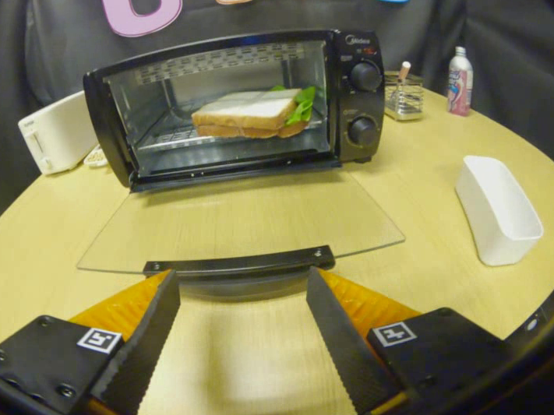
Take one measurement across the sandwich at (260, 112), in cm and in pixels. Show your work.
Actual size ≈ 13.6 cm
Edge pixels: (191, 115), (311, 111)
Size in pixels = √((311 − 191)² + (115 − 111)²) = 120 px
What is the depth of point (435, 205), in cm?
22.0
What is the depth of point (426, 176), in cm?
27.3
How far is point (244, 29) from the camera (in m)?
0.60
